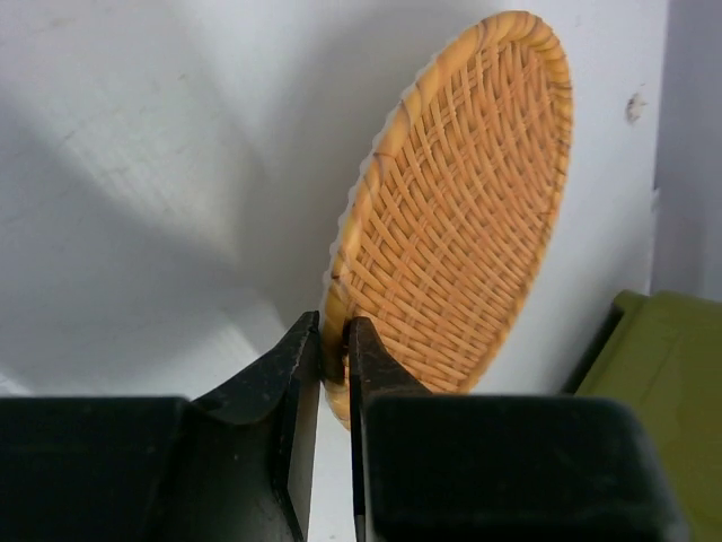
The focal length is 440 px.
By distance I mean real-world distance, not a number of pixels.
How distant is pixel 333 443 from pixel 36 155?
15.8 centimetres

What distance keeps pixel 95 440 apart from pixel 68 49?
0.103 metres

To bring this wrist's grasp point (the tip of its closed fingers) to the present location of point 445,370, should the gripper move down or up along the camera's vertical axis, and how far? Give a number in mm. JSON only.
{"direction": "down", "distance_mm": 31}

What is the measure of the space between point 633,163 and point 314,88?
321 mm

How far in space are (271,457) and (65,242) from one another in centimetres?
8.2

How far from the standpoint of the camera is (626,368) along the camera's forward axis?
374 millimetres

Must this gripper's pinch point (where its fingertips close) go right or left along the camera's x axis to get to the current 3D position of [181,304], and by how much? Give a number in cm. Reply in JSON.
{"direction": "left", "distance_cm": 4.7}

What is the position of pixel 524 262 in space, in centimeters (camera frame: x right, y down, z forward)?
(9.5, -0.7, 24.4)

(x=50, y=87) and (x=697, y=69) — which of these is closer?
(x=50, y=87)

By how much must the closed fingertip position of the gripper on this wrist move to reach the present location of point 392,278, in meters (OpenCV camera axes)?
(0.020, -0.016, 0.021)

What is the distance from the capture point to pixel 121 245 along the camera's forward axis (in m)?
0.118

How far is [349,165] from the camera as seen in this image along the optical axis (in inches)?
6.38

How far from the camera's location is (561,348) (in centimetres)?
36.4

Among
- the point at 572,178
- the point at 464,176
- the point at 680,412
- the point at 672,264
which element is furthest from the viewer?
the point at 672,264

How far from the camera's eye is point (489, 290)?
0.751 ft

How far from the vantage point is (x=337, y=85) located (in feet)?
0.489

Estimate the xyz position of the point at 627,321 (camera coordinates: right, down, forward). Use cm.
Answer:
(25.6, 4.3, 40.8)

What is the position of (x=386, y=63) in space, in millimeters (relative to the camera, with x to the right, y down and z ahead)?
(12, -77, 160)

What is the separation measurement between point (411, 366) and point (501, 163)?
0.099 metres

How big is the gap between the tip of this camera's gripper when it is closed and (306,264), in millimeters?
27

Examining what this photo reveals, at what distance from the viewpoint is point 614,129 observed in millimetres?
312

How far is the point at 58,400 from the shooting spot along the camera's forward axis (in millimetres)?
35

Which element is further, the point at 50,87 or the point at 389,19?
the point at 389,19

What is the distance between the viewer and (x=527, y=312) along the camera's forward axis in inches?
11.77

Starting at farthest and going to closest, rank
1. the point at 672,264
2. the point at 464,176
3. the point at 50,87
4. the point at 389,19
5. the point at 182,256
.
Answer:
the point at 672,264 → the point at 464,176 → the point at 389,19 → the point at 182,256 → the point at 50,87

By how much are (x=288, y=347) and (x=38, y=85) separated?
0.268 feet
